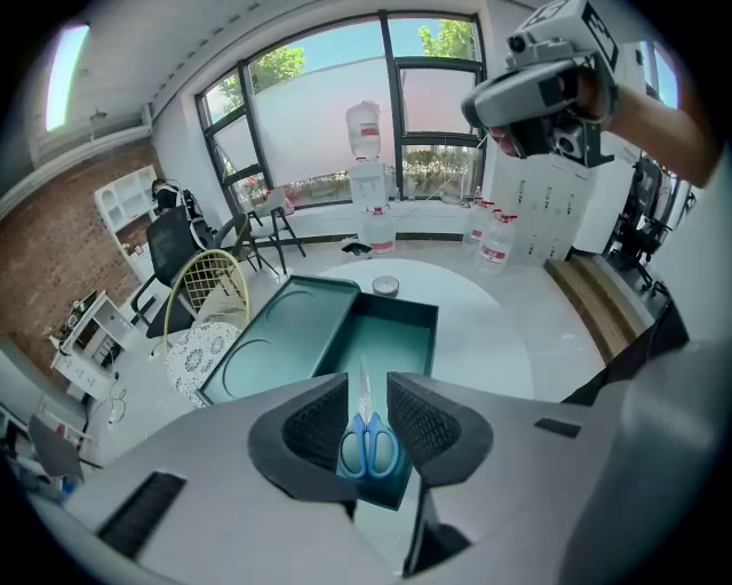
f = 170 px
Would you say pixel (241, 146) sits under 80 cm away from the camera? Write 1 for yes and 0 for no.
0

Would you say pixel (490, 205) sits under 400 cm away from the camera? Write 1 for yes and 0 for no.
1

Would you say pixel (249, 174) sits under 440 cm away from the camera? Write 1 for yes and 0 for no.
1

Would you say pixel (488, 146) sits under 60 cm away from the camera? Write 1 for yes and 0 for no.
0

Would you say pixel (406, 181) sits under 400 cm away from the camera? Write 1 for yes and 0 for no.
1

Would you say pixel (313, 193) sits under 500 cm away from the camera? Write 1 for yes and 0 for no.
1

